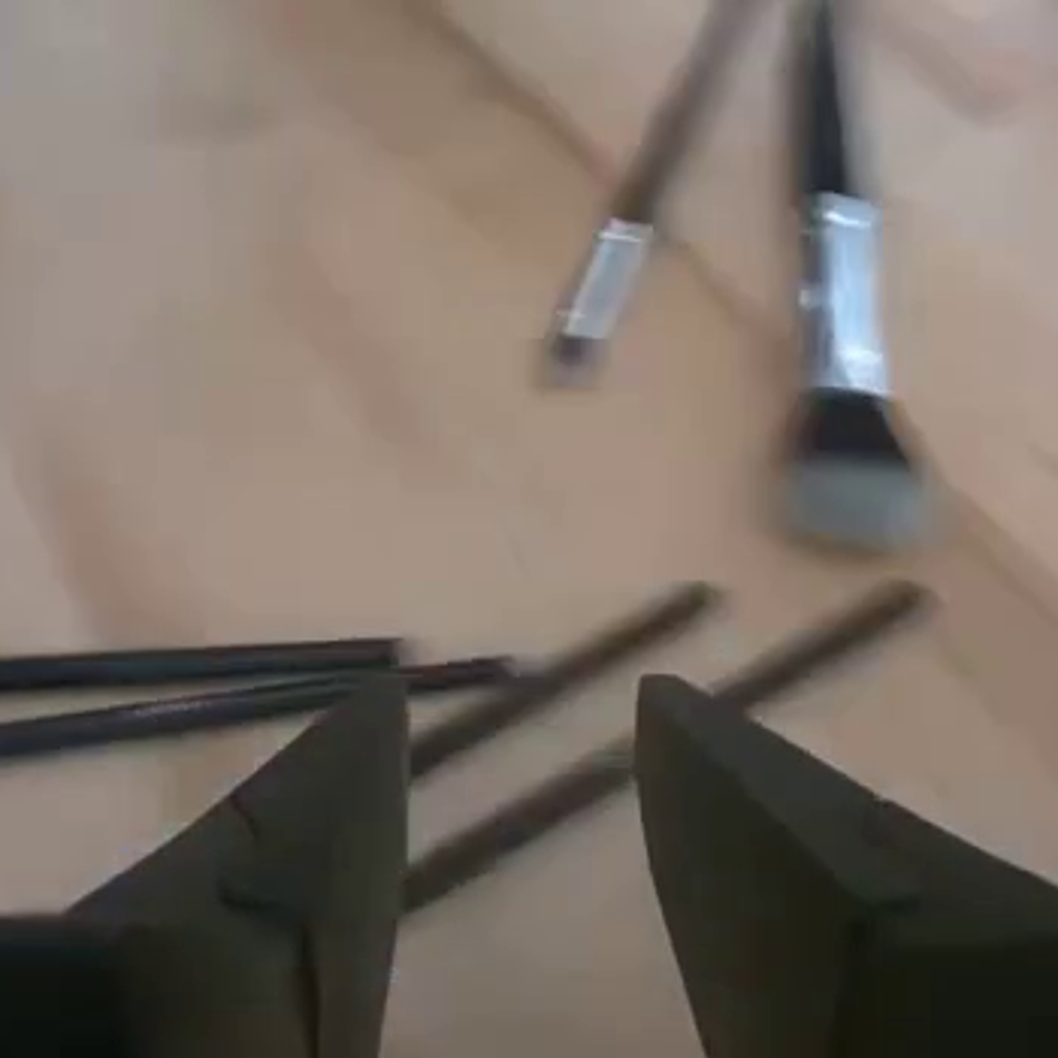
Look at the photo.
If the image were rotated by four quarter turns, would the silver ferrule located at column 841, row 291 sit on the right or left? right
With the gripper at the image centre, which of its sides is less likely to bump the silver ferrule, right or left? left
